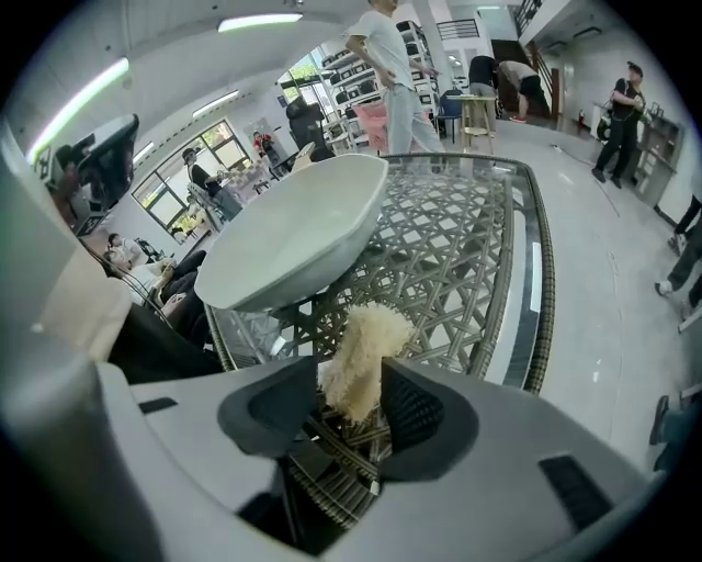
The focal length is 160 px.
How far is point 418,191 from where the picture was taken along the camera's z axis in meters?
0.289

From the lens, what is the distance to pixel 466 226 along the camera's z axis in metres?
0.201

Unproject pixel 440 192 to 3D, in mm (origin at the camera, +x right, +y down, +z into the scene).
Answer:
(170, -156, 263)

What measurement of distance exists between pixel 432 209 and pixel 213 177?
283.3cm

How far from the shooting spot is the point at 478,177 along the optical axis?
24.9 cm

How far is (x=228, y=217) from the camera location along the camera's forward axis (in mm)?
2228

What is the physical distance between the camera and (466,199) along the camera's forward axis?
230 millimetres

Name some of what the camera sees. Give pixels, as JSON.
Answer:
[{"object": "pale fuzzy scrubber", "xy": [360, 351]}]

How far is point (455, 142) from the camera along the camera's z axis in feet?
6.146

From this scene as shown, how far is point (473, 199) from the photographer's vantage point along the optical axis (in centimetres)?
22.4

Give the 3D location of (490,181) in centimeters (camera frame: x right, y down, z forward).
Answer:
(27.1, -18.2, 23.0)

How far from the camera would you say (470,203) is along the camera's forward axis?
0.727ft
